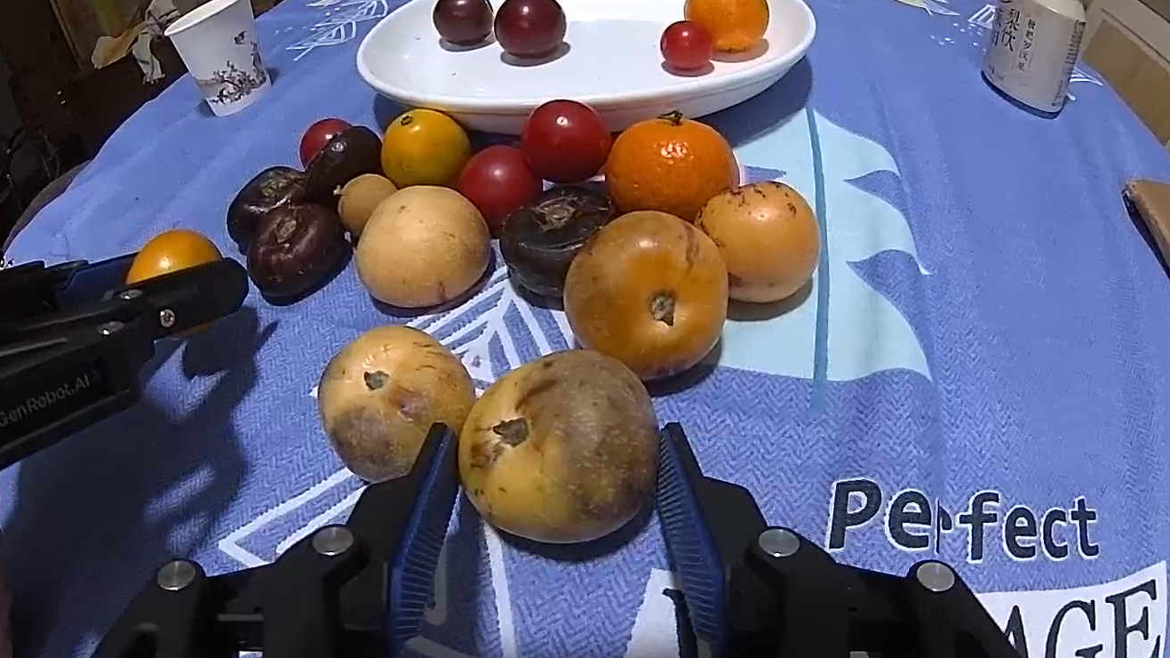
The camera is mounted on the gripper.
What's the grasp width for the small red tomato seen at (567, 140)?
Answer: 3.1 centimeters wide.
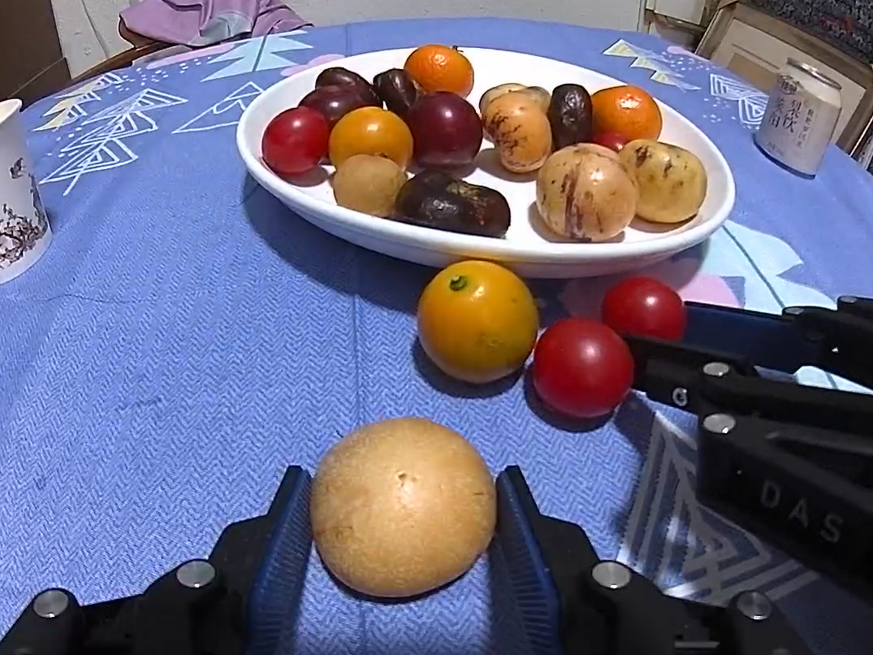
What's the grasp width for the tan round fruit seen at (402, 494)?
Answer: 4.4 centimeters wide.
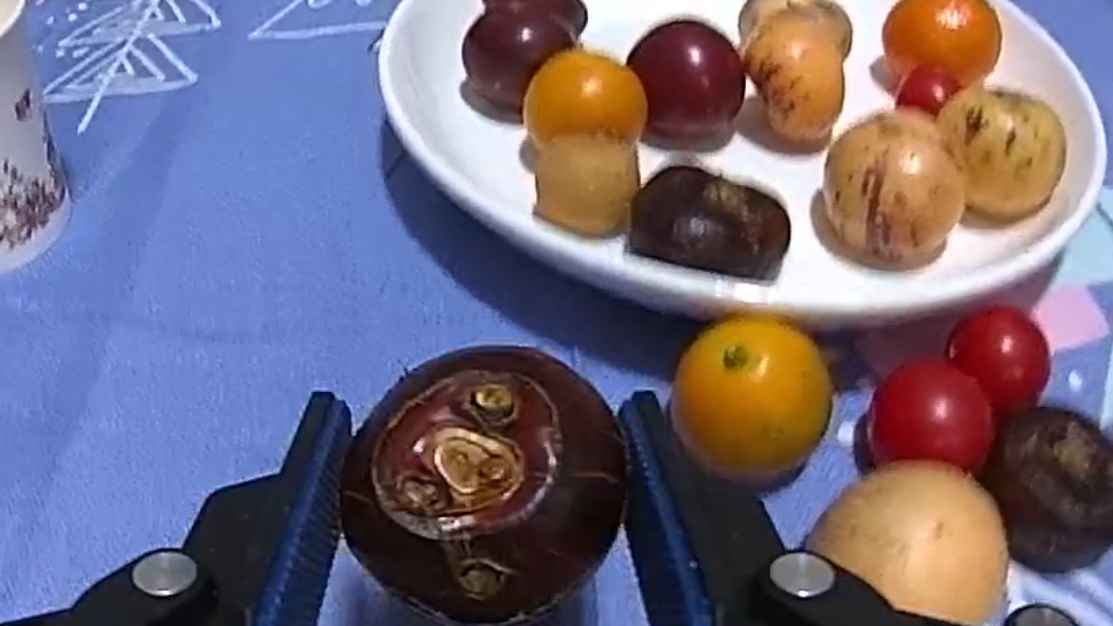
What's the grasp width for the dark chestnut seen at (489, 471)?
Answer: 3.7 centimeters wide.
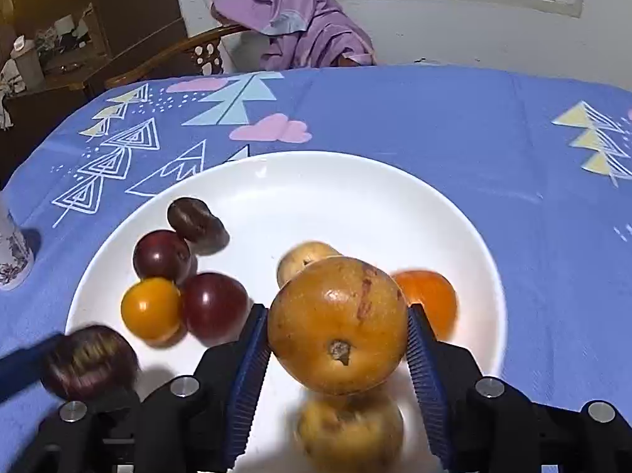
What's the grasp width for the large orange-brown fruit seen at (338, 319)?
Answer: 4.1 centimeters wide.
